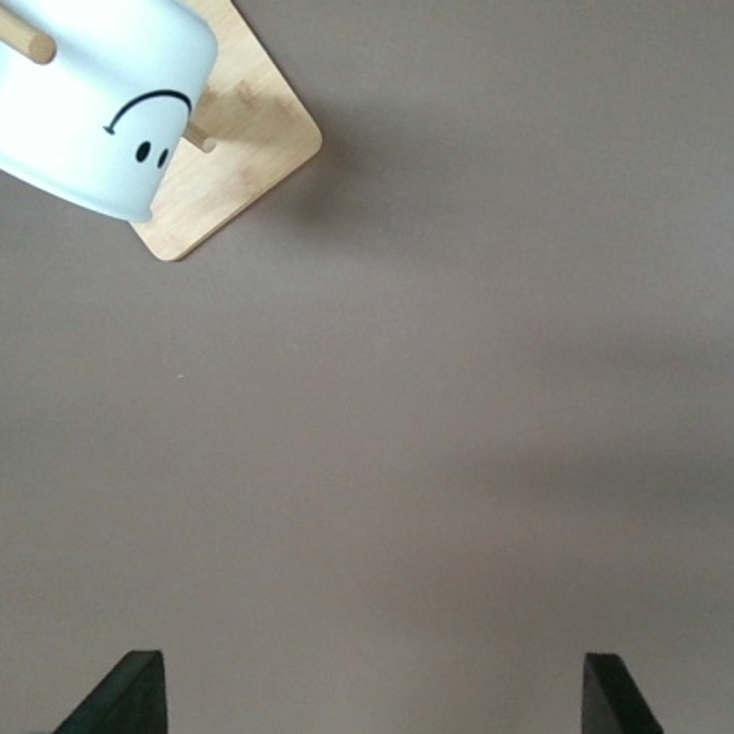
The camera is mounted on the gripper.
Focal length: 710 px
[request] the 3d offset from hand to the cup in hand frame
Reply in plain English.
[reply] For the tool tip to get to the cup, move it 11.7 cm to the left, 16.8 cm up and 12.4 cm forward.
